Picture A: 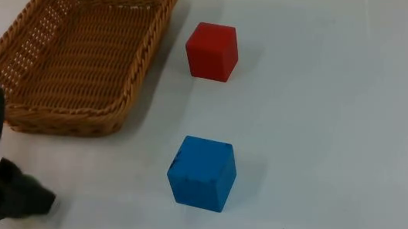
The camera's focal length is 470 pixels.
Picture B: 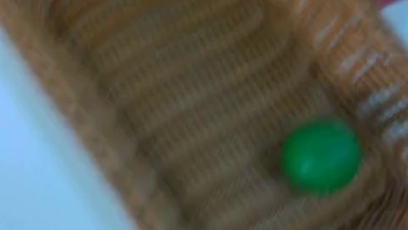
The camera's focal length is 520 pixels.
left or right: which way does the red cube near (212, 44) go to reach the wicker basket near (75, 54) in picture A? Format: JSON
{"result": "left"}
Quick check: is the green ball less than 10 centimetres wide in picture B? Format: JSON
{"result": true}
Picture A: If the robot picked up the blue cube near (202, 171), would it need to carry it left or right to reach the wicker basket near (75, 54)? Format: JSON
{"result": "left"}
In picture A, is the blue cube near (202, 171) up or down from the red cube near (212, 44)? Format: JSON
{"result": "down"}
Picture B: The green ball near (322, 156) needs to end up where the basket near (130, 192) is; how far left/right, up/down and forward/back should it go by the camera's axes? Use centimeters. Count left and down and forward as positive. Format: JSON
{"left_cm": 11.3, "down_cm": 2.1, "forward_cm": -5.3}
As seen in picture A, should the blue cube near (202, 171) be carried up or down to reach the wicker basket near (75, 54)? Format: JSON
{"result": "up"}
